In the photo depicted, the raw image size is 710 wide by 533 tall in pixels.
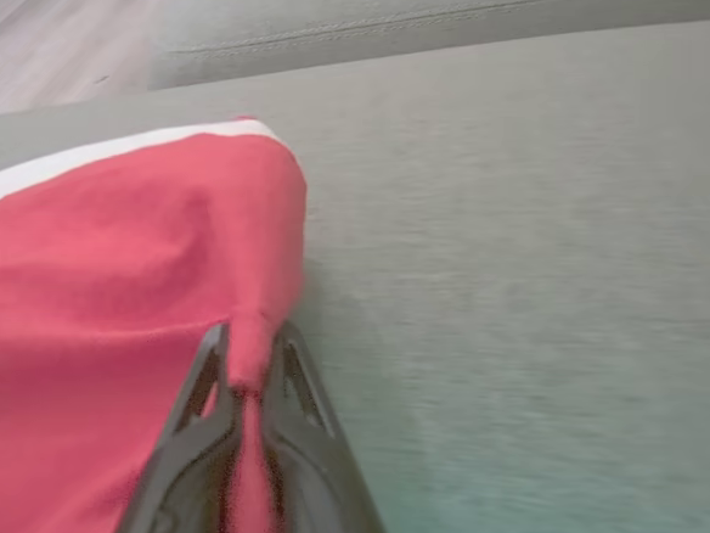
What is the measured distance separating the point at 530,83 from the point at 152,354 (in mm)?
213

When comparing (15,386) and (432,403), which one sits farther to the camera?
(432,403)

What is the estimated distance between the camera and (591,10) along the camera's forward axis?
1.460 feet

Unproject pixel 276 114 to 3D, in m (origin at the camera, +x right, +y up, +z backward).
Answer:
(-0.036, 0.068, -0.273)

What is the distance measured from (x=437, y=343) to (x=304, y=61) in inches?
14.15

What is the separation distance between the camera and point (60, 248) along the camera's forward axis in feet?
0.404

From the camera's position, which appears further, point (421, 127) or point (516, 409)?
point (421, 127)

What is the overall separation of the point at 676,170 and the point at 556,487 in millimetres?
121

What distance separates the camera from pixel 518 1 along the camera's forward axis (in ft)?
1.474

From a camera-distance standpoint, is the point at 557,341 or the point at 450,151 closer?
the point at 557,341

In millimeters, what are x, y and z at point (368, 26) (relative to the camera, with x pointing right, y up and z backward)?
(9, 178, -461)

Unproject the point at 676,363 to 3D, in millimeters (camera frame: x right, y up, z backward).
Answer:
(74, -23, -154)

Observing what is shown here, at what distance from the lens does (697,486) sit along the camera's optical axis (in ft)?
0.433

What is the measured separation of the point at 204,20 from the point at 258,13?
0.159ft

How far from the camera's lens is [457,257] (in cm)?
18.5

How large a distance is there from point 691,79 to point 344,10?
0.279 metres

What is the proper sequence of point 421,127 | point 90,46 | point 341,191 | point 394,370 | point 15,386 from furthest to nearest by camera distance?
point 90,46
point 421,127
point 341,191
point 394,370
point 15,386

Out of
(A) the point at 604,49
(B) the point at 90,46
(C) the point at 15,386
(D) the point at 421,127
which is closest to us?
(C) the point at 15,386

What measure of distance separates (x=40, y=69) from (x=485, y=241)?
1542 mm

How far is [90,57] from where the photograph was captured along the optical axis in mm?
1404

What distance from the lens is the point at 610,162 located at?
0.215m

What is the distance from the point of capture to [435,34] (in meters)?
0.457

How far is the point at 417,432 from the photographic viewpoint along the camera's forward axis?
0.143 m
